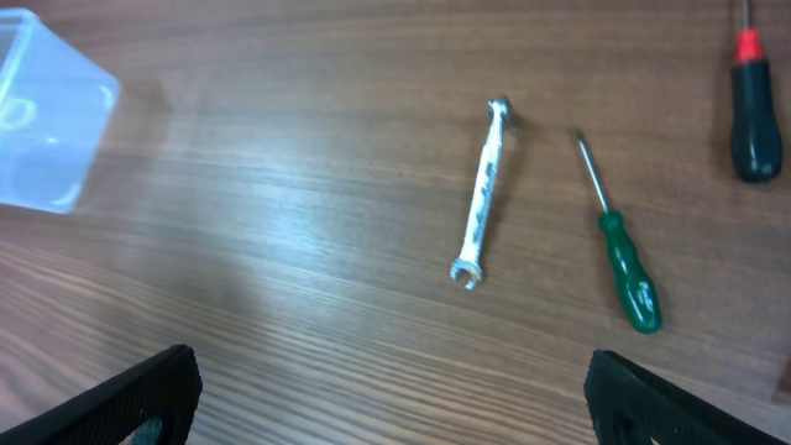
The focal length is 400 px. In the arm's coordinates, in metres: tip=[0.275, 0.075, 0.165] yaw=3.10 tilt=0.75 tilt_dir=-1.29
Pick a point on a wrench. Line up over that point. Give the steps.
Wrench: pixel (465, 265)
Spot straight below the gripper: (471, 347)
Error right in the image: about -0.001 m
Error up in the image: about 0.053 m
Image right, in the arm's axes = (cos(yaw), sin(yaw)) = (cos(3.10), sin(3.10)) = (-0.999, 0.042)
Image up, in the arm's axes = (-sin(yaw), cos(yaw)) = (-0.042, -0.999)
Move = error right * image right + error up * image up = -0.001 * (-0.999, 0.042) + 0.053 * (-0.042, -0.999) = (-0.001, -0.053) m
New position = tip + move = (0.275, 0.075) + (-0.001, -0.053) = (0.274, 0.022) m
Length of the move = sqrt((-0.001)^2 + (-0.053)^2) = 0.053 m
Lined up already (within 0.02 m)? 0.053 >= 0.02, so no
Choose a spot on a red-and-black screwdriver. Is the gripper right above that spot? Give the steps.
Red-and-black screwdriver: pixel (757, 144)
Spot straight below the gripper: (471, 347)
Error right in the image: about 0.168 m
Error up in the image: about 0.114 m
Image right, in the arm's axes = (cos(yaw), sin(yaw)) = (cos(3.10), sin(3.10)) = (-0.999, 0.042)
Image up, in the arm's axes = (-sin(yaw), cos(yaw)) = (-0.042, -0.999)
Move = error right * image right + error up * image up = 0.168 * (-0.999, 0.042) + 0.114 * (-0.042, -0.999) = (-0.173, -0.107) m
New position = tip + move = (0.275, 0.075) + (-0.173, -0.107) = (0.102, -0.032) m
Length of the move = sqrt((-0.173)^2 + (-0.107)^2) = 0.203 m
Lined up (within 0.02 m)? 0.203 >= 0.02, so no
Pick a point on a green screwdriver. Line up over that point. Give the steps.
Green screwdriver: pixel (635, 288)
Spot straight below the gripper: (471, 347)
Error right in the image: about 0.097 m
Error up in the image: about 0.034 m
Image right, in the arm's axes = (cos(yaw), sin(yaw)) = (cos(3.10), sin(3.10)) = (-0.999, 0.042)
Image up, in the arm's axes = (-sin(yaw), cos(yaw)) = (-0.042, -0.999)
Move = error right * image right + error up * image up = 0.097 * (-0.999, 0.042) + 0.034 * (-0.042, -0.999) = (-0.098, -0.030) m
New position = tip + move = (0.275, 0.075) + (-0.098, -0.030) = (0.177, 0.045) m
Length of the move = sqrt((-0.098)^2 + (-0.030)^2) = 0.102 m
Lined up already (within 0.02 m)? 0.102 >= 0.02, so no
